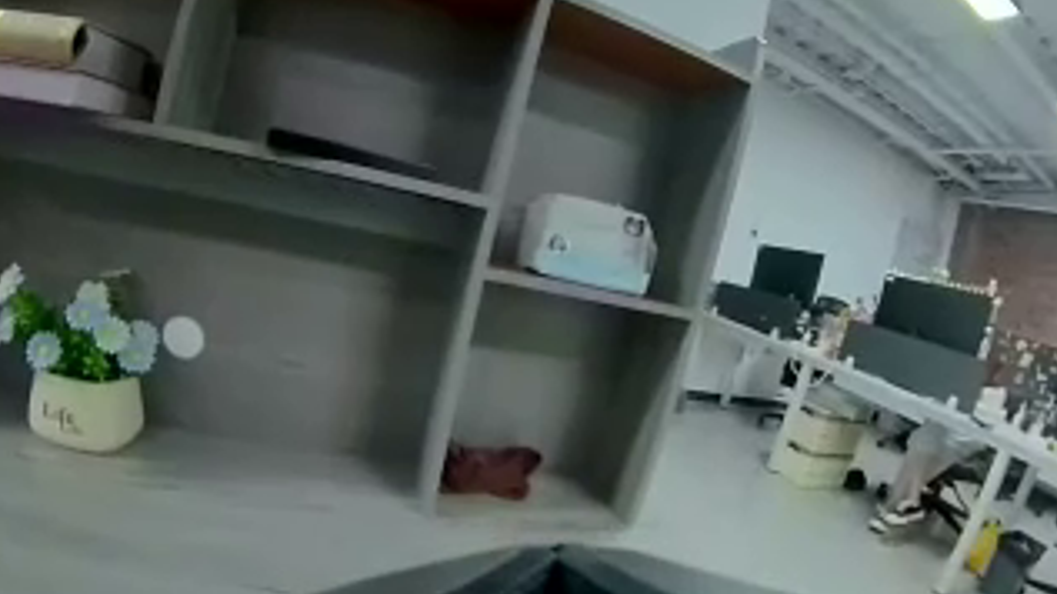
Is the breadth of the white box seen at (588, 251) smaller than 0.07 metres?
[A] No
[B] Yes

A

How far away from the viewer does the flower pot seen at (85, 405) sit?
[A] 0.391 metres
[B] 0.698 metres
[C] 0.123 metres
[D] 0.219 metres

A

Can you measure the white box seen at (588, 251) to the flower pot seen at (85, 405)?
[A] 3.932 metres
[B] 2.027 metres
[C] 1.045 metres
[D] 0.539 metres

D

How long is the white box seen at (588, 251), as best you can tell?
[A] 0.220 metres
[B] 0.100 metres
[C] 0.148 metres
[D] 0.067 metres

C

